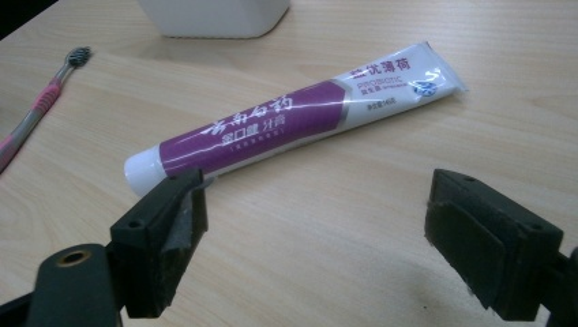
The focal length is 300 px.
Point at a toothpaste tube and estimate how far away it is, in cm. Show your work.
Position in the image: (408, 78)
Edges: (130, 184), (447, 64)
Span in the image = √((447 - 130)² + (184 - 64)²) = 339 px
Physical span ≈ 19.7 cm
Distance from the camera = focal length · physical span / span in the image = 300 · 19.7 / 339 = 17.4 cm
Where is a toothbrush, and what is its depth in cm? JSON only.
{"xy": [79, 56], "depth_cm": 33.2}
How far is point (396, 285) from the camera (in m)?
0.13
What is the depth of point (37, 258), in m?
0.19
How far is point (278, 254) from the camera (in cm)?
14.8
